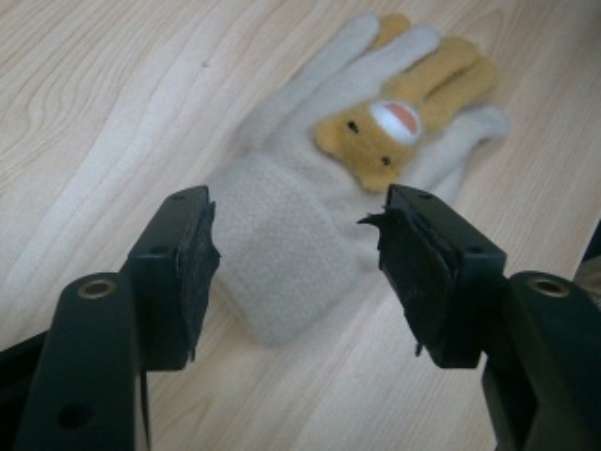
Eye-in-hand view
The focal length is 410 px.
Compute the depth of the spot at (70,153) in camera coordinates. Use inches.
7.5 inches.
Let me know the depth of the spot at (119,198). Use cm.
18.9 centimeters.
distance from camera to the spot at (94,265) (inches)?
7.0 inches.
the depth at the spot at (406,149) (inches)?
6.3 inches.
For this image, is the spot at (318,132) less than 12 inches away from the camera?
Yes.
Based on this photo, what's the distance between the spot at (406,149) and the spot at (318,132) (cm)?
3.5 centimeters.
